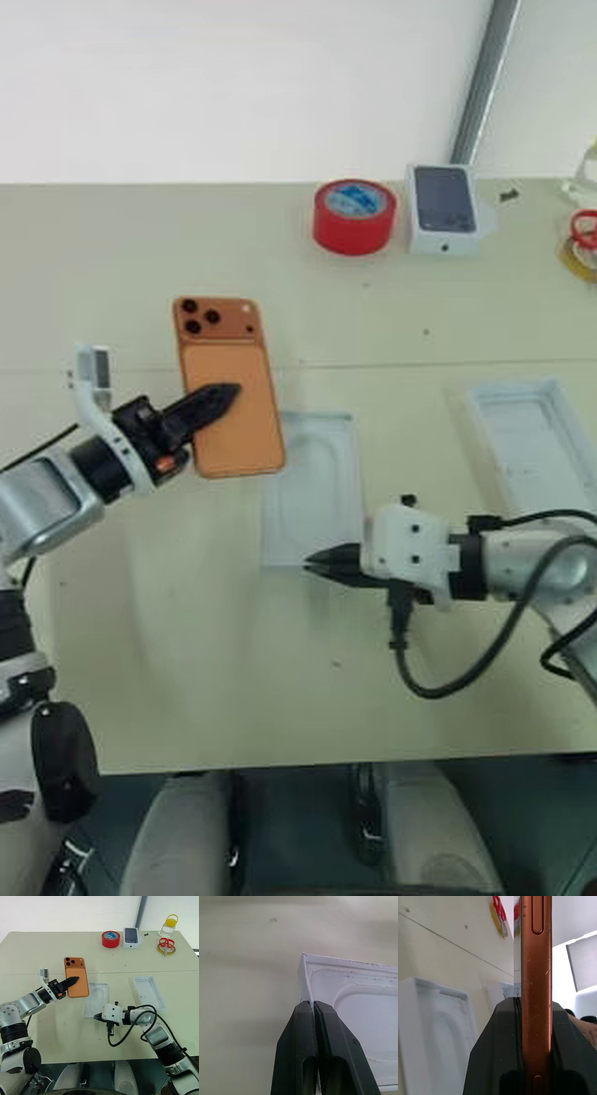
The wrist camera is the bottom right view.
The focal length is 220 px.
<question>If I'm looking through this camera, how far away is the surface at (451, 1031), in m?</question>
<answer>The depth of the surface at (451, 1031) is 0.230 m.</answer>
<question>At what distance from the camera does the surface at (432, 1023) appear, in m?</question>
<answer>Seen from the camera, the surface at (432, 1023) lies at a depth of 0.203 m.</answer>
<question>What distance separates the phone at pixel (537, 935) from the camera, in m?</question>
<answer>Seen from the camera, the phone at pixel (537, 935) lies at a depth of 0.063 m.</answer>
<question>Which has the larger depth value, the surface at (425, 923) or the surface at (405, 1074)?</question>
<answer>Between the surface at (425, 923) and the surface at (405, 1074), the more distant from the lens is the surface at (425, 923).</answer>
